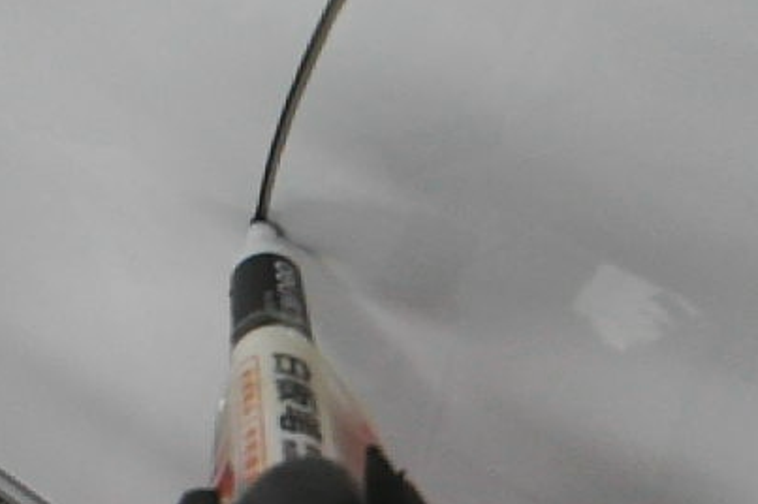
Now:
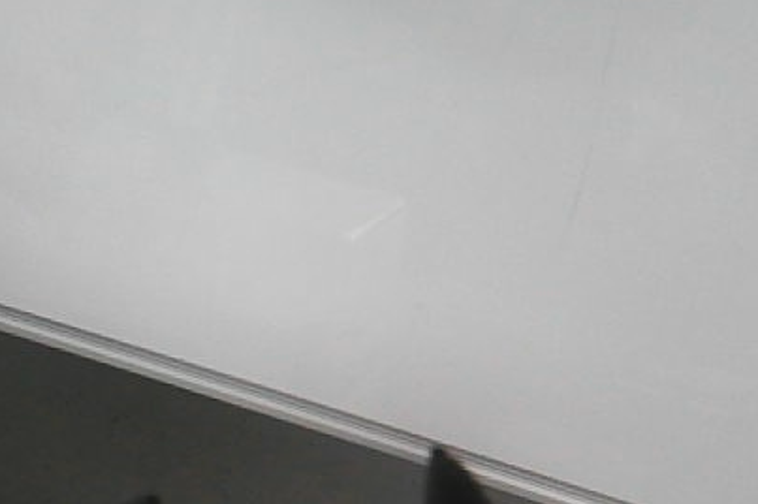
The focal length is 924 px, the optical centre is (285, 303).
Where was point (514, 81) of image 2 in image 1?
out of view
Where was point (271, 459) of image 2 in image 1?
out of view
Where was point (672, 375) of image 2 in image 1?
out of view
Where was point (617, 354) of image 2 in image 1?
out of view
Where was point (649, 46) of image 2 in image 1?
out of view
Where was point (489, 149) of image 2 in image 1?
out of view
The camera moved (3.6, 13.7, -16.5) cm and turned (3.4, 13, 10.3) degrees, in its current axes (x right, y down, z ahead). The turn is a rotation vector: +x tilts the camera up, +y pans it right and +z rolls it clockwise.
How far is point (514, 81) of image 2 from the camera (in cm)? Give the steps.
In image 1: out of view, so can't triangulate
Estimated depth ~ 34.8 cm
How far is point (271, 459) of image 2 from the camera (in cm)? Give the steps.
In image 1: out of view, so can't triangulate
Estimated depth ~ 118.1 cm
